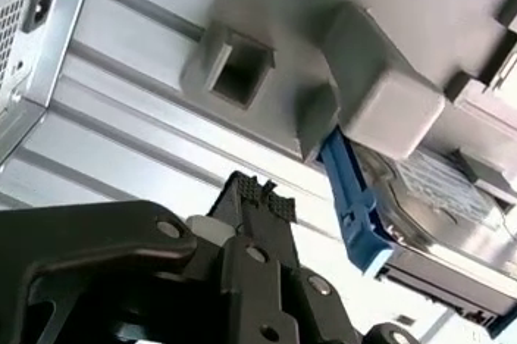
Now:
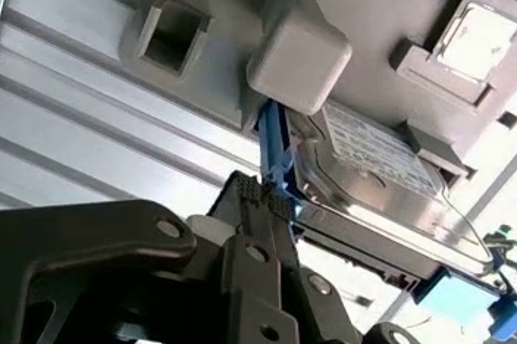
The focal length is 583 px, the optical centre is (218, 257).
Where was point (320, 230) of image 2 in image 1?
[405, 269]
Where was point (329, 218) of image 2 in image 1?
[414, 258]
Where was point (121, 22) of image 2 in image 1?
[184, 54]
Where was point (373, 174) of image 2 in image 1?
[444, 210]
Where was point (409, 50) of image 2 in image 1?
[467, 83]
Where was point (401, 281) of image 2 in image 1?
[478, 317]
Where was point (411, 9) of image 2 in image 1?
[468, 43]
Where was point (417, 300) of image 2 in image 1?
[493, 335]
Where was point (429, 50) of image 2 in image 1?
[486, 83]
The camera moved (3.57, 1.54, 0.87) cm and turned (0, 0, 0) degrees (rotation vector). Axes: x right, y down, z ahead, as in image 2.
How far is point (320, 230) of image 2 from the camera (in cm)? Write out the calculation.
Match in image 1: (405, 269)
Lens distortion: small
With the camera's turn undone = (405, 269) rotated by (0, 0, 0) degrees = (405, 269)
Parallax in x = 405 - 320 = 85 px
Pixels from centre = 405 - 218 = 187 px
Depth = (focal length · move right - pixels from centre · move ahead) / parallax = (583 · 3.57 - 187 · 0.87) / 85 = (2081.31 - 162.69) / 85 = 1918.62 / 85 = 22.6 cm
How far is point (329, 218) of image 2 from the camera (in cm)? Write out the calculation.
Match in image 1: (414, 258)
Lens distortion: small
With the camera's turn undone = (414, 258) rotated by (0, 0, 0) degrees = (414, 258)
Parallax in x = 414 - 329 = 85 px
Pixels from centre = 414 - 218 = 196 px
Depth = (focal length · move right - pixels from centre · move ahead) / parallax = (583 · 3.57 - 196 · 0.87) / 85 = (2081.31 - 170.52) / 85 = 1910.79 / 85 = 22.5 cm
